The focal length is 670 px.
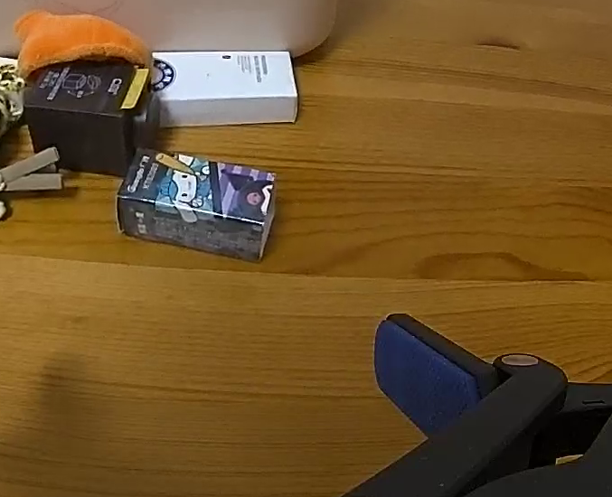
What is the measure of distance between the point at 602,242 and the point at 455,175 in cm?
6.4

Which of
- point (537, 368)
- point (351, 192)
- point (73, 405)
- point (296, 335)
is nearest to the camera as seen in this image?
point (537, 368)

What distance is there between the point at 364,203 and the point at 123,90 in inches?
3.71

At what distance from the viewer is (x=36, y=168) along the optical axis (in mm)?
216

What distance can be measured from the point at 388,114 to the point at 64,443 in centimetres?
17.9

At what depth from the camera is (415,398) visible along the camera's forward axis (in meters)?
0.118

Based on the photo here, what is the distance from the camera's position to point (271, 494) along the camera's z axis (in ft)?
0.570

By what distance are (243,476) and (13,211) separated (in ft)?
0.404

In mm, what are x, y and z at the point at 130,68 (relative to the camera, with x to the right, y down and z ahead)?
(-62, -65, 230)

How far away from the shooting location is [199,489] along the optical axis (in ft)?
0.564

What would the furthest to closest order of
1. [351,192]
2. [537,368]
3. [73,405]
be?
1. [351,192]
2. [73,405]
3. [537,368]

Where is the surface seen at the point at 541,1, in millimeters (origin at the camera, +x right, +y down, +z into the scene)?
(139, -134, 352)

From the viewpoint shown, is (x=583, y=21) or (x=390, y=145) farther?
(x=583, y=21)

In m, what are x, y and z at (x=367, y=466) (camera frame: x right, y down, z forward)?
(0.019, 0.061, 0.182)

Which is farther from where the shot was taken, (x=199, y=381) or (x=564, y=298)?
(x=564, y=298)

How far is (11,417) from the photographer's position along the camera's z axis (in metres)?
0.176

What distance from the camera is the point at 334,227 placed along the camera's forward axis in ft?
0.768

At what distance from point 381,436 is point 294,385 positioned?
3.0cm

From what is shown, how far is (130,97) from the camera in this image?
221 millimetres

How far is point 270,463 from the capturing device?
180mm

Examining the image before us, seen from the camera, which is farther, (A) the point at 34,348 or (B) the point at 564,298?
(B) the point at 564,298

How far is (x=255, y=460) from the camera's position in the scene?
0.179 m

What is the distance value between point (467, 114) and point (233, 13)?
0.108m
